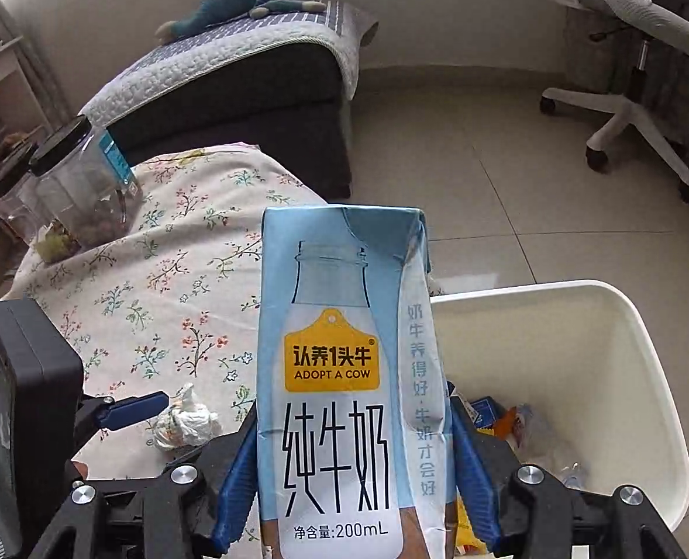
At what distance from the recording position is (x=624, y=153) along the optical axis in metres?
0.79

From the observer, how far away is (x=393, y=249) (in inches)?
4.23

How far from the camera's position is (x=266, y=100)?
55.7cm

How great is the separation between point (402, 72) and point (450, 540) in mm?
1284

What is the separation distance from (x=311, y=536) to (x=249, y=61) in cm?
60.6

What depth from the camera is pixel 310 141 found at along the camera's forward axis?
24.99 inches

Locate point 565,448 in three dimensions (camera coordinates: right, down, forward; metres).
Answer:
(0.247, 0.184, 0.315)

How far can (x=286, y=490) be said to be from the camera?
0.08m

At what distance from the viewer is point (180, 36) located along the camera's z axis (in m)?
0.69

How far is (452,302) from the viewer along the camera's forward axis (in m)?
0.26

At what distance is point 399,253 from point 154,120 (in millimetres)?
661

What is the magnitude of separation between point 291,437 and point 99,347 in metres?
0.31

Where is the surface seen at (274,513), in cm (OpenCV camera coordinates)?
(-1.9, 6.0, 7.8)

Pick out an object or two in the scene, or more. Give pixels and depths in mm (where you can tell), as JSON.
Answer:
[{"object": "dark bed", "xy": [243, 80], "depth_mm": 518}, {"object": "blue milk carton", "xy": [350, 403], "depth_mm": 91}, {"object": "office chair", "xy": [640, 51]}, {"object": "white trash bin", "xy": [645, 356], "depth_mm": 209}]

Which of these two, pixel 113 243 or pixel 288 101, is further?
pixel 288 101

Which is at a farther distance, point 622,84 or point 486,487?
point 622,84

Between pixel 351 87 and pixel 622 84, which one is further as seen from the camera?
pixel 622 84

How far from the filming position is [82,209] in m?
0.35
